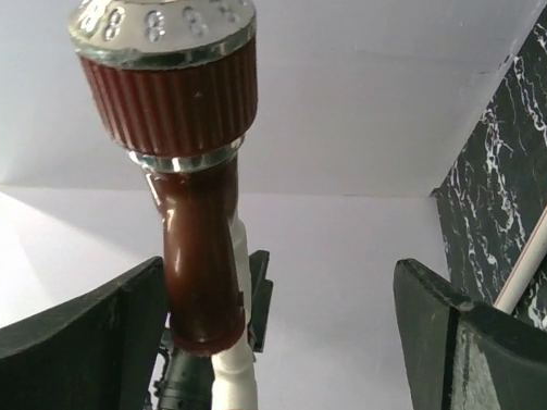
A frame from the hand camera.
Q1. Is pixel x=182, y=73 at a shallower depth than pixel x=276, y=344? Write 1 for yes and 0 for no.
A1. 1

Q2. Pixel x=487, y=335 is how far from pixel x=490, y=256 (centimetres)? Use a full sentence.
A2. The Euclidean distance from pixel x=490, y=256 to pixel x=487, y=335 measures 71 cm.

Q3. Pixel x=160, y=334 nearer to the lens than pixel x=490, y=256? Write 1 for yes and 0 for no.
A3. 1

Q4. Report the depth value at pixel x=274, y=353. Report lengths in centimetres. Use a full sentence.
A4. The depth of pixel x=274, y=353 is 87 cm.

